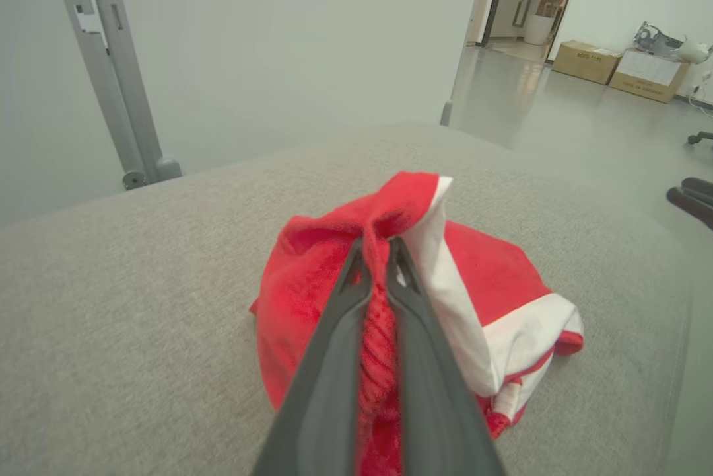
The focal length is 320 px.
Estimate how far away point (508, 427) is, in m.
0.183
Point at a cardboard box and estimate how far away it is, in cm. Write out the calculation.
Location: (587, 61)
Edges: (558, 53), (614, 69)
Apparent size = √((614 - 558)² + (69 - 53)²) = 58 px
Physical size ≈ 52.8 cm
Distance = focal length × physical size / apparent size = 320 × 52.8 / 58 = 291.3 cm
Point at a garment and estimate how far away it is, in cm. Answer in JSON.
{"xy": [511, 322], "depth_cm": 18.4}
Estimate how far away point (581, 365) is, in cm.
23.0
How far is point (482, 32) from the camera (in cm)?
409.4
